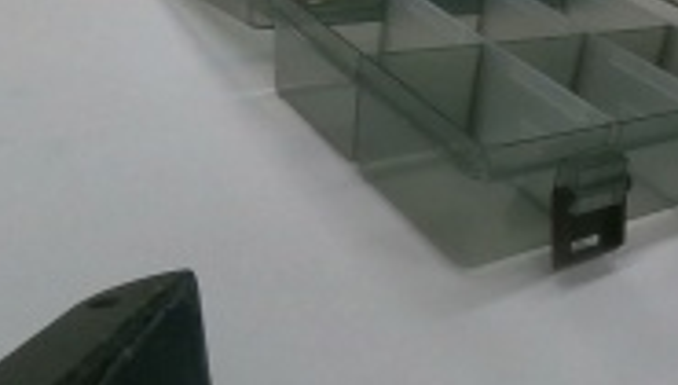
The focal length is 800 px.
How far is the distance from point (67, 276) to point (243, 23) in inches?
6.42

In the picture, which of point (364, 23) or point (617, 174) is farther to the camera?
point (364, 23)

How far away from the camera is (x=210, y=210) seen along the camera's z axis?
0.241m

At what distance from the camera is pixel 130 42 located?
1.101 ft

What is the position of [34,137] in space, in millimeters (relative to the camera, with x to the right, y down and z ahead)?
(-90, -16, 267)

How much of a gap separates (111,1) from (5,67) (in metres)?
0.077

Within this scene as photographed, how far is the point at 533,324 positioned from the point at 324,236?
0.066 m

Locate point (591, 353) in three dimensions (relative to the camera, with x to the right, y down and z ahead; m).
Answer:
(0.065, 0.042, 0.196)

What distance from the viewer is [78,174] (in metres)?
0.252

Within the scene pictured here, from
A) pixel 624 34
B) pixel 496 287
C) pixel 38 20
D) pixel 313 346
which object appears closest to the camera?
pixel 313 346

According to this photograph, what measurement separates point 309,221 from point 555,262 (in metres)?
0.073

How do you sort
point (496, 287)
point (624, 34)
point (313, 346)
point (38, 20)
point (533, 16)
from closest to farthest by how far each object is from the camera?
point (313, 346) < point (496, 287) < point (624, 34) < point (533, 16) < point (38, 20)

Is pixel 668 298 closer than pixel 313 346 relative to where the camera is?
No

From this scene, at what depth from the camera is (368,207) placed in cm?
24.8

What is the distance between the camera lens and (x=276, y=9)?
0.939ft

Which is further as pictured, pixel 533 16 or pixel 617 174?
pixel 533 16

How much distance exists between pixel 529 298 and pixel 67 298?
0.381ft

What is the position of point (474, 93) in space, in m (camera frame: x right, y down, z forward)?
(0.047, -0.034, 0.271)

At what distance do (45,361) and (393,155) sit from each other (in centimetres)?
17.6

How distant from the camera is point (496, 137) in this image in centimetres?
26.5

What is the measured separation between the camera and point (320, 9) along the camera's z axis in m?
0.307

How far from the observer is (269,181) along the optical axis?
10.09 inches

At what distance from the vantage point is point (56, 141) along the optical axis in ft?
0.876
